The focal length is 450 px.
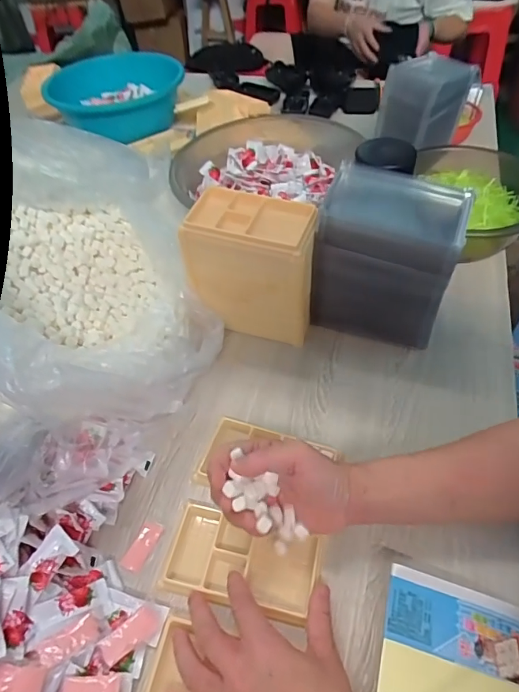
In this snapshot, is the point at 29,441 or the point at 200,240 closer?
the point at 29,441

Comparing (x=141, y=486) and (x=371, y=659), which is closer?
(x=371, y=659)

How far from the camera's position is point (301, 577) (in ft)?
1.263

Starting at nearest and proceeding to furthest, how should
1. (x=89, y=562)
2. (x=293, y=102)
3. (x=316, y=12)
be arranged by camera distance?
1. (x=89, y=562)
2. (x=293, y=102)
3. (x=316, y=12)

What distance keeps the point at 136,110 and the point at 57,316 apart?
60.7 cm

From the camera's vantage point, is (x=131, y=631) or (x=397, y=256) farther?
(x=397, y=256)

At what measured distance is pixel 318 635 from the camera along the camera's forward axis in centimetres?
33.4

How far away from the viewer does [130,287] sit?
61.3 centimetres

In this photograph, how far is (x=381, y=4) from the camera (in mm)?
1732

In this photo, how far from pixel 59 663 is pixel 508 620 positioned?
344 millimetres

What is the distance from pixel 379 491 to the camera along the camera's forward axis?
35.8 centimetres

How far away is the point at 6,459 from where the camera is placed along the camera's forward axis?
0.357 metres

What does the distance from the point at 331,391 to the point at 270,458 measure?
7.30 inches

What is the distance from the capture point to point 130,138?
100.1 centimetres

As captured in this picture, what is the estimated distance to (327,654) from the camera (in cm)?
32.2

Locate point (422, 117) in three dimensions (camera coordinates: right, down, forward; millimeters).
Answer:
(252, -353, 693)

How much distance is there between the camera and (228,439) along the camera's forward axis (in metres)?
0.473

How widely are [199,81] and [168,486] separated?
108.1 cm

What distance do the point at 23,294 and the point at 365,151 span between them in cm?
45.7

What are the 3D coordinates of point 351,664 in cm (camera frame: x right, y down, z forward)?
(7.0, 24.3, 34.2)

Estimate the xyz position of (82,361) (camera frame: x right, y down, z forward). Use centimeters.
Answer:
(-16.5, 1.4, 42.0)

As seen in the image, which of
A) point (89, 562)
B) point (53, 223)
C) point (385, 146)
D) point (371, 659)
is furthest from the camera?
point (53, 223)

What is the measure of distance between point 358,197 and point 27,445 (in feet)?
1.379
